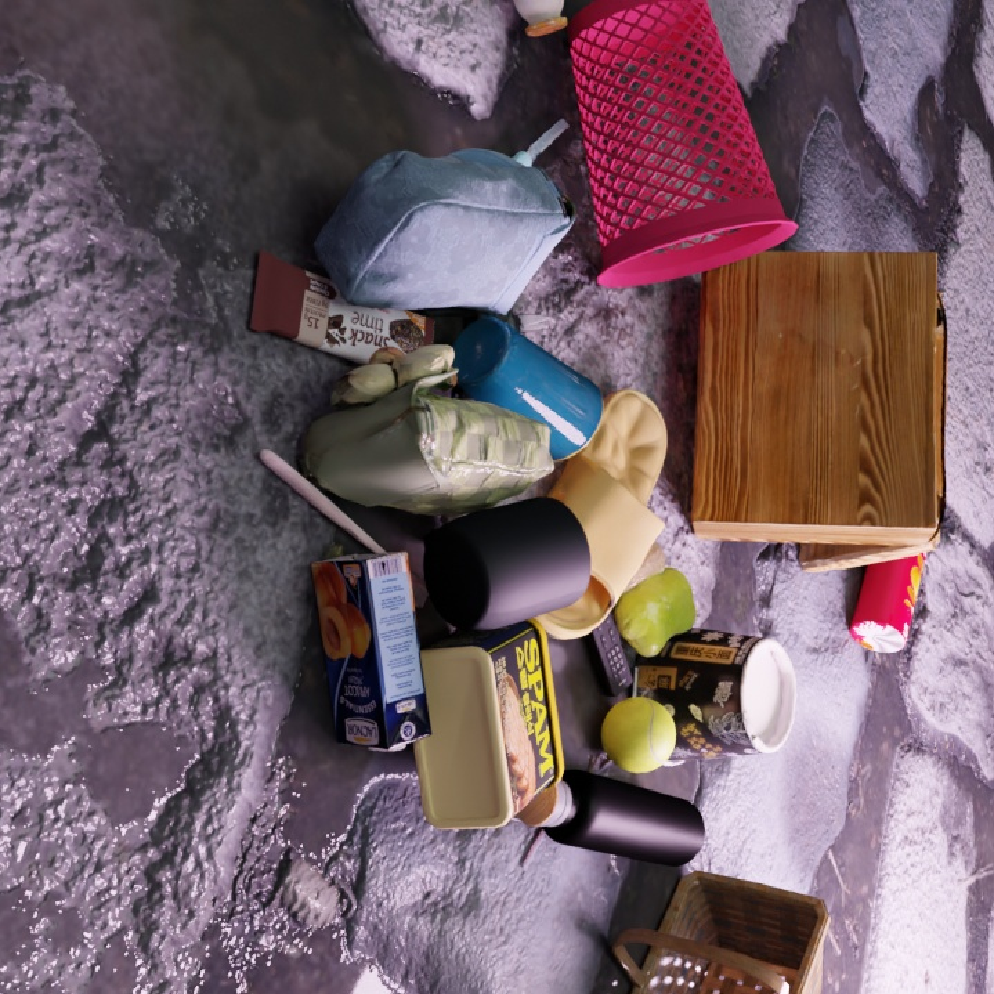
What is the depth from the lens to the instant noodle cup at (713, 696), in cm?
118.1
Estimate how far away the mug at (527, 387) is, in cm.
99.9
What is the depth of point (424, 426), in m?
0.848
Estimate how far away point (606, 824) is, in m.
1.034
